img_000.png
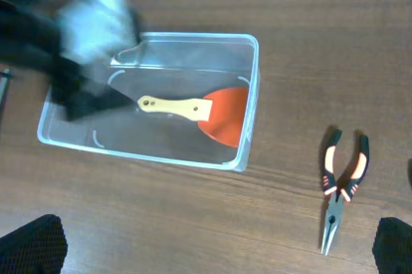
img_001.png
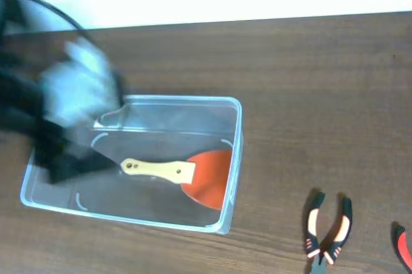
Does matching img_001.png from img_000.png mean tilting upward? Yes.
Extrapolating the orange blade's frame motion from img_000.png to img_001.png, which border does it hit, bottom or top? Bottom.
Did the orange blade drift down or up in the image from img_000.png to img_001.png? Down.
